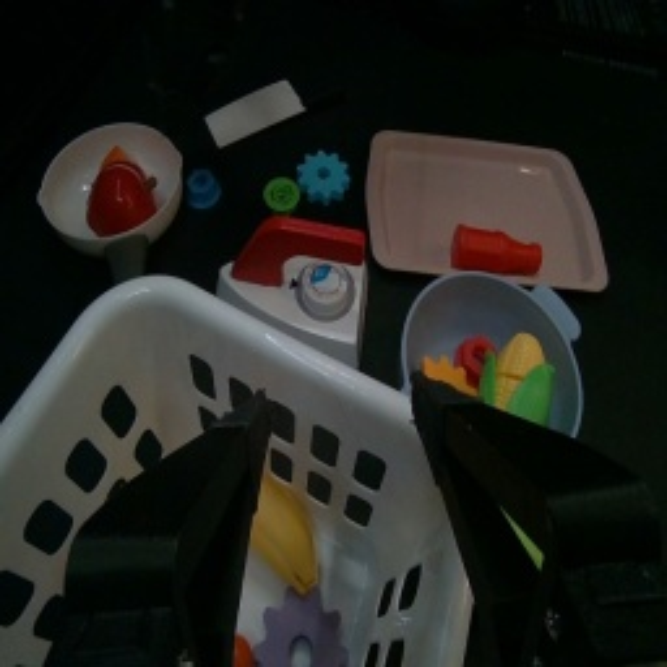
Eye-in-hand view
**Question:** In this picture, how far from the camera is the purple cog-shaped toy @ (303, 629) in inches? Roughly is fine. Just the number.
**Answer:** 9

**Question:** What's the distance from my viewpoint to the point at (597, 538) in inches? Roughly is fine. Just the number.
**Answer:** 3

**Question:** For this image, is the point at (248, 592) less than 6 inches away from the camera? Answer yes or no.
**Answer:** No

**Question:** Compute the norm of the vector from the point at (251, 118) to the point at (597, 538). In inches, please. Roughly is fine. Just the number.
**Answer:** 17

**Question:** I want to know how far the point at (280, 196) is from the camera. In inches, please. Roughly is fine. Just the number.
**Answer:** 15

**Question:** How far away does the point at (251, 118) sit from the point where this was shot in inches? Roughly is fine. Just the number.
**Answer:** 17

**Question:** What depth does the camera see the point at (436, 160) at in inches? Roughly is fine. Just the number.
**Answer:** 17

